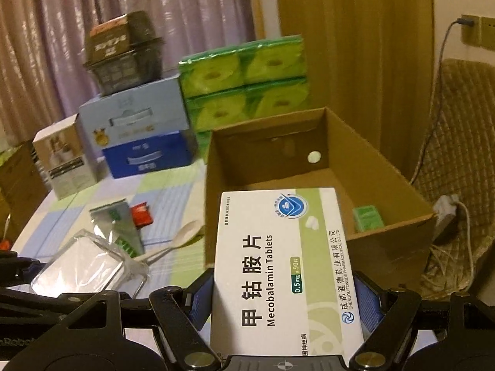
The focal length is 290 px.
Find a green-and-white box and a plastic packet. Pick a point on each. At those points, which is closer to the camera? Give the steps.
Green-and-white box: at (284, 290), depth ~ 12.4 cm
Plastic packet: at (89, 264), depth ~ 16.2 cm
Comparison: 12.4 < 16.2
Answer: green-and-white box
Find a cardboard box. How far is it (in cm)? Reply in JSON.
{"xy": [69, 164], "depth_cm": 60.4}
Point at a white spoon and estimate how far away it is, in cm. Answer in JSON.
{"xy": [193, 227], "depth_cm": 47.7}
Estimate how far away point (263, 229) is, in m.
0.145
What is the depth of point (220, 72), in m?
0.546
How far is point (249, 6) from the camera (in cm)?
126.3
